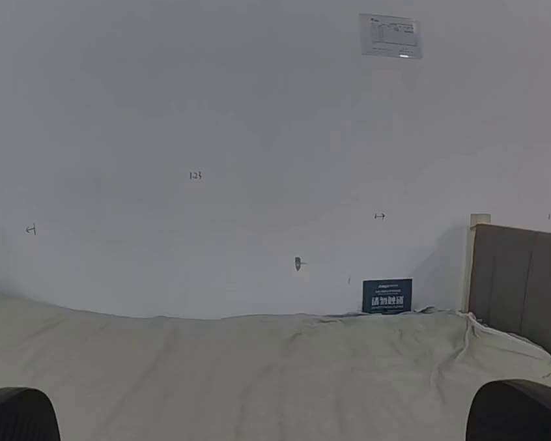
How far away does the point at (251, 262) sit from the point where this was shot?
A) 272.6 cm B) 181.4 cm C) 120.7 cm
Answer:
C) 120.7 cm
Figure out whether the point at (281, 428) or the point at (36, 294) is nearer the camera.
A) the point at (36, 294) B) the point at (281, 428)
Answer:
B) the point at (281, 428)
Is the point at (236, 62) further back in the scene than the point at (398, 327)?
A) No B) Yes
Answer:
B) Yes
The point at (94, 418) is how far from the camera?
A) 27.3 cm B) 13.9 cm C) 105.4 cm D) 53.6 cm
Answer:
D) 53.6 cm
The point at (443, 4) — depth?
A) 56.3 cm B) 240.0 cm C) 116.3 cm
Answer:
C) 116.3 cm
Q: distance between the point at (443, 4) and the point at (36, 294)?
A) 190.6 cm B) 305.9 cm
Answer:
A) 190.6 cm
